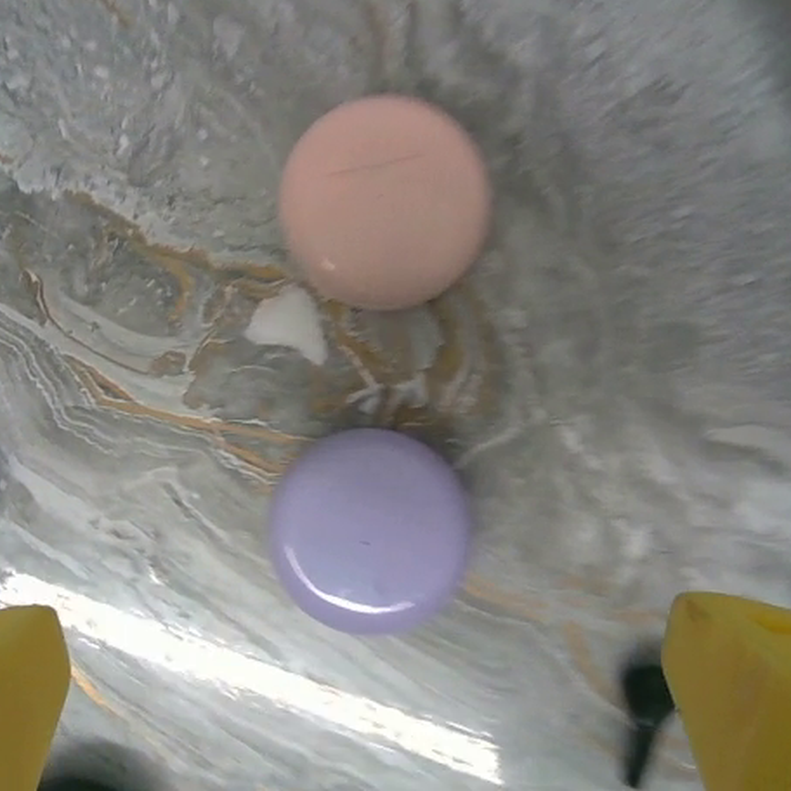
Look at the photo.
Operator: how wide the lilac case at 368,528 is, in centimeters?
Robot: 4.7cm.
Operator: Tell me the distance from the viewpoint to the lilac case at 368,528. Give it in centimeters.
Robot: 15.6cm.
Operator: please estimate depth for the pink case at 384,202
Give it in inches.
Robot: 6.0in.
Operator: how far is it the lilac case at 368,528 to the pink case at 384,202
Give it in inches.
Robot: 2.9in.
